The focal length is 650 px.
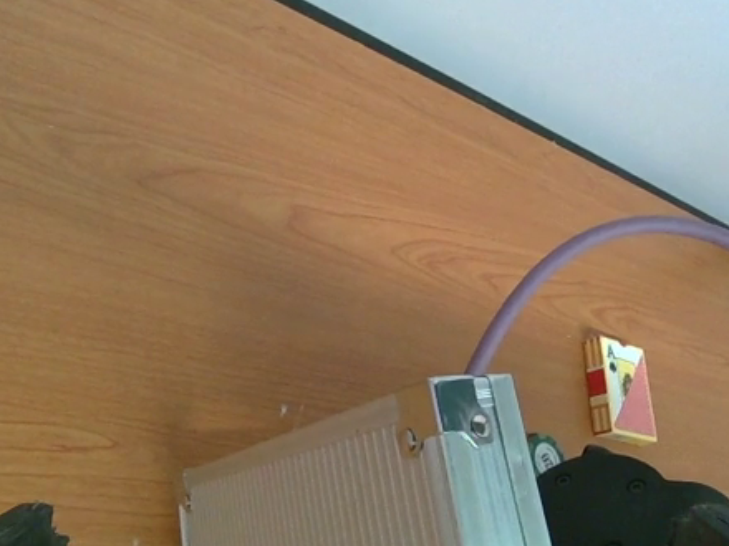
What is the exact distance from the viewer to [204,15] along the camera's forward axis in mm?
495

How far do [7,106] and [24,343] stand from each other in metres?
0.146

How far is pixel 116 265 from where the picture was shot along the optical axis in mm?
384

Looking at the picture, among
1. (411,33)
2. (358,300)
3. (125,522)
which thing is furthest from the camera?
(411,33)

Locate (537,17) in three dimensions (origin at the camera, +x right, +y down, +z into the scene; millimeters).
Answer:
(155, -229, 593)

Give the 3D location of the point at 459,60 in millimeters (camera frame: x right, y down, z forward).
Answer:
(93, -206, 642)

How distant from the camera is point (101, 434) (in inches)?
13.52

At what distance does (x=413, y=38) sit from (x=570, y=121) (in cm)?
21.3

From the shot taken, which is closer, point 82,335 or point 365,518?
point 365,518

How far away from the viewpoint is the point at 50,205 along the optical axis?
0.376m

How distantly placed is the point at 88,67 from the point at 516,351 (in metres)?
0.389

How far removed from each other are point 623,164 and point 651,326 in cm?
21.4

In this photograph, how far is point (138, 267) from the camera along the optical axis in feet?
1.284

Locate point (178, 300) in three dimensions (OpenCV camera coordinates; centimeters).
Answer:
(-11.5, 1.7, 39.7)

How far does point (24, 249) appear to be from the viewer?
0.358 metres

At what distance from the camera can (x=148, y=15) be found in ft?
1.531

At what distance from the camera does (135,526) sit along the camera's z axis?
0.334 meters

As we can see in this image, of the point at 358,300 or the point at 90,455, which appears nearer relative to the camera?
the point at 90,455

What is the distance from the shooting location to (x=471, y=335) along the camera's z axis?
20.77 inches

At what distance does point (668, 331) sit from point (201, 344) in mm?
524

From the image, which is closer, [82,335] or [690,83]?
[82,335]

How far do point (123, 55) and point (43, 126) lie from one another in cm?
8.3

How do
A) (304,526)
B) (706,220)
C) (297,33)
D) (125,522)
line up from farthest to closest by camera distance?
(706,220) > (297,33) > (125,522) > (304,526)
